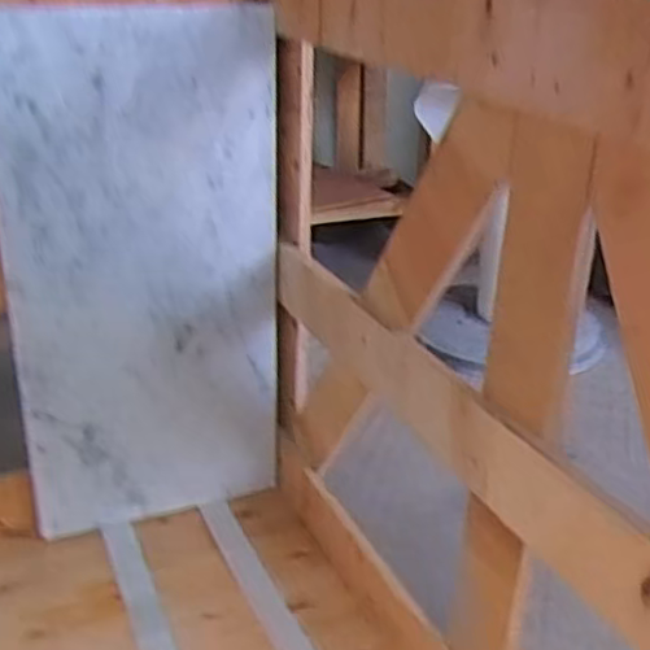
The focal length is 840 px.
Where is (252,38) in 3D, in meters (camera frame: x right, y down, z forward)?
(-0.079, -0.312, 0.921)

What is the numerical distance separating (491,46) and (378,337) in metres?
0.320

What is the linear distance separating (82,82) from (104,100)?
0.095ft

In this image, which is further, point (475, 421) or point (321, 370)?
point (321, 370)

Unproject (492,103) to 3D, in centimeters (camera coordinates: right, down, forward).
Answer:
(11.4, -15.2, 58.1)

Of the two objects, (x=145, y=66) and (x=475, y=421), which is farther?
(x=145, y=66)

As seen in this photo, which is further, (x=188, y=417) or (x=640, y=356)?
(x=188, y=417)

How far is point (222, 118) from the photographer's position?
37.12 inches

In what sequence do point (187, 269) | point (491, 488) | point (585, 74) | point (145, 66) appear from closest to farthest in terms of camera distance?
point (585, 74) → point (491, 488) → point (145, 66) → point (187, 269)

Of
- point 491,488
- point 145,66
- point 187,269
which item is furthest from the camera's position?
point 187,269

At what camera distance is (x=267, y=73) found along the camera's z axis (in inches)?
36.99

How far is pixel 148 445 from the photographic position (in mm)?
1073

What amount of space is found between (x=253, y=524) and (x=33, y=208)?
1.602 feet

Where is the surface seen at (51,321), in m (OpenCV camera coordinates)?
(-0.316, -0.004, 0.964)

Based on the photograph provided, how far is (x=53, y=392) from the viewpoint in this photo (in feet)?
3.271

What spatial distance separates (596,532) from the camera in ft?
1.846

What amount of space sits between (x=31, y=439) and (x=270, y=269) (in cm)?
35.7

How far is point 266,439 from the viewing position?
113.8 centimetres

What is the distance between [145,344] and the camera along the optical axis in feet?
3.342

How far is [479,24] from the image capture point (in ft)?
1.910

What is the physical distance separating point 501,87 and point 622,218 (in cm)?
12.6

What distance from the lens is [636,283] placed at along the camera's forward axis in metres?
0.515

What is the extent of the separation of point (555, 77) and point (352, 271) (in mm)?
1777
